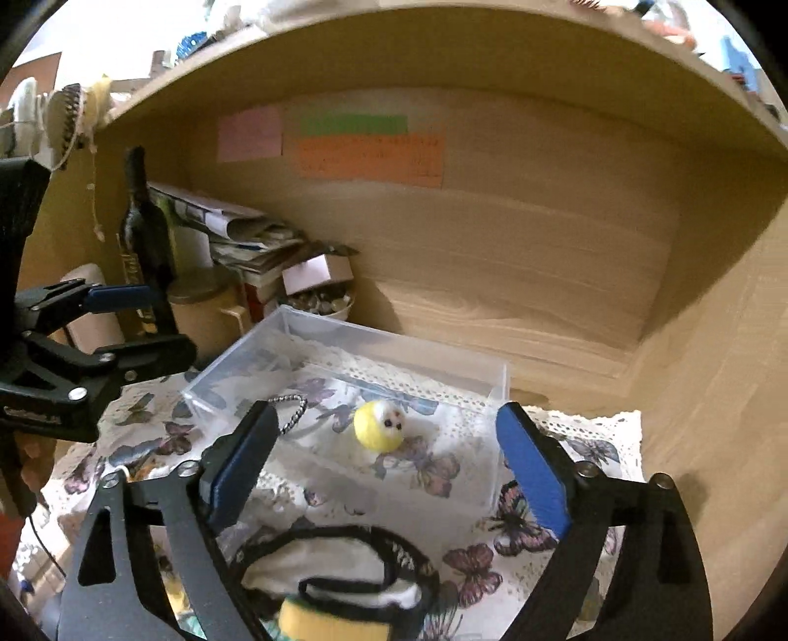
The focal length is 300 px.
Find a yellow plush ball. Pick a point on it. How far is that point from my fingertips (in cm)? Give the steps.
Where the fingertips would meet: at (388, 410), depth: about 12.9 cm
Yellow plush ball: at (378, 421), depth: about 25.3 cm
Ahead = object depth - fingertip depth = 25.3 - 12.9 = 12.4 cm
Right of the fingertips: about -0.7 cm
Down from the fingertips: about 4.5 cm
Distance = sqrt(ahead^2 + right^2 + down^2) = sqrt(12.4^2 + (-0.7)^2 + 4.5^2) = 13.2 cm
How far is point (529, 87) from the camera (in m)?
0.212
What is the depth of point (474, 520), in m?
0.205
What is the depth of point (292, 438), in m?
0.273
